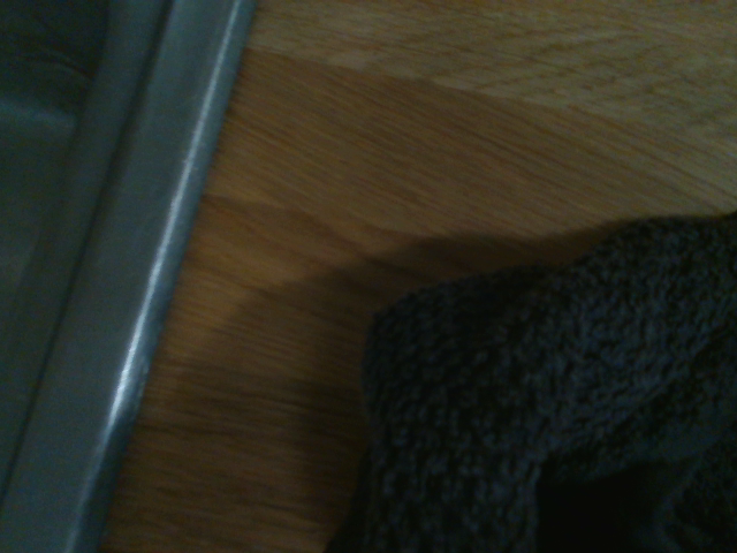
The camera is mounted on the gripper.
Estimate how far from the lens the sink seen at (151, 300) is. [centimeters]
19.3 centimeters
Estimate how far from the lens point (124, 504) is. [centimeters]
18.7 centimeters
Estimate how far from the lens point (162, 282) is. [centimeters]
19.5 centimeters
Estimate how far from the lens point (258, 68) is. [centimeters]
21.3 centimeters
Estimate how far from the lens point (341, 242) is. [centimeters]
20.4 centimeters
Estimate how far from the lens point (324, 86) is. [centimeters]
21.3 centimeters
